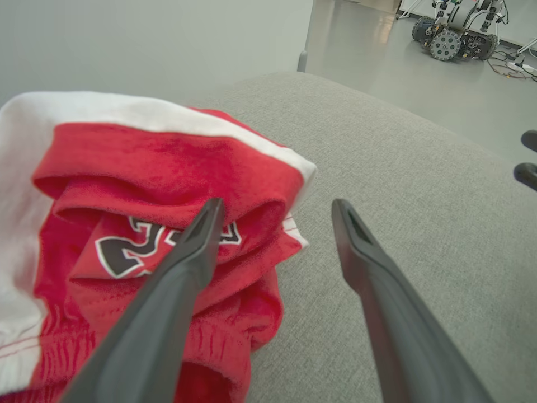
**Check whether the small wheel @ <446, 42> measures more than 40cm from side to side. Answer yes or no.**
no

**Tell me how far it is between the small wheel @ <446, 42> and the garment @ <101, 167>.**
~260.5cm

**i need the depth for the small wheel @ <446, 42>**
~199.4cm

